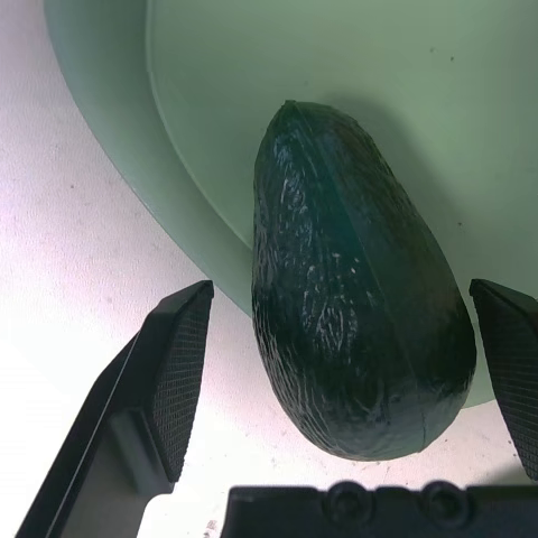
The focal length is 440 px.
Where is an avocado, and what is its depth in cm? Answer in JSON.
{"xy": [358, 291], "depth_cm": 8.9}
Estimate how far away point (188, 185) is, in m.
0.147
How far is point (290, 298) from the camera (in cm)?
9.6
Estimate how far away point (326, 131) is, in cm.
9.9
